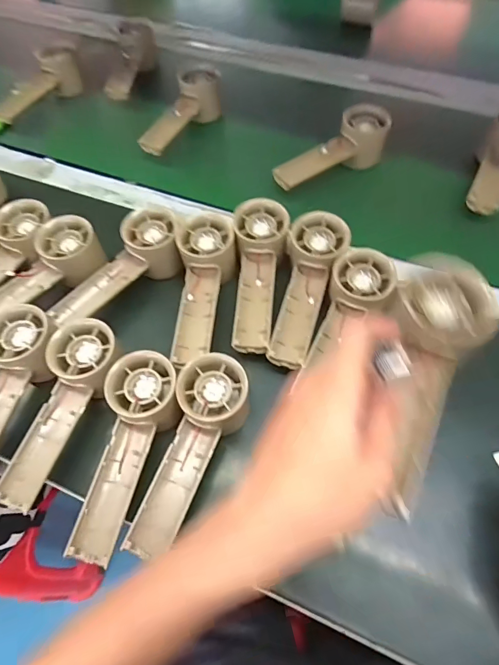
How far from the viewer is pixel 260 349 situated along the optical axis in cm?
35.8

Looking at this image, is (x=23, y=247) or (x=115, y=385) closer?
(x=115, y=385)

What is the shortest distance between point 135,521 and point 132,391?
9.8cm

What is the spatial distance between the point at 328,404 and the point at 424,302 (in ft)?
0.373

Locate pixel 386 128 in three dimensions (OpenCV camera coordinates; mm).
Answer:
(169, -251, 478)

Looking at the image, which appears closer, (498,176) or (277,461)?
(277,461)

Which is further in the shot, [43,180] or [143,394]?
[43,180]

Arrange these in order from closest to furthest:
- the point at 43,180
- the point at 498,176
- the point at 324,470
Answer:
the point at 324,470 → the point at 498,176 → the point at 43,180

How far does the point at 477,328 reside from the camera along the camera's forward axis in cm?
24.1

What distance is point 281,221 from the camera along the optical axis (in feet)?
1.304

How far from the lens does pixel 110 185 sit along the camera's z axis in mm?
503

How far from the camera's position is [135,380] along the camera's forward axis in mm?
324

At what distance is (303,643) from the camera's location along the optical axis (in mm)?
411

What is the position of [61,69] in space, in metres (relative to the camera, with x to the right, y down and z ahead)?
(-0.286, -0.400, 0.590)

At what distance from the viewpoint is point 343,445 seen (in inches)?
7.19

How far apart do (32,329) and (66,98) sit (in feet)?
1.505

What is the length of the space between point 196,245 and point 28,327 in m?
0.173

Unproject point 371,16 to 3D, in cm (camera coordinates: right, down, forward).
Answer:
(21.1, -54.8, 67.4)

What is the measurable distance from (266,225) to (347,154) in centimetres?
16.4

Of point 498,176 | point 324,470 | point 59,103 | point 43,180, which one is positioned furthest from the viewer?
point 59,103

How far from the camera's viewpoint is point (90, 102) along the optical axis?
2.062 ft

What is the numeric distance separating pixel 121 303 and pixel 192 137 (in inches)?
12.16

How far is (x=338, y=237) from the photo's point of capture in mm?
386
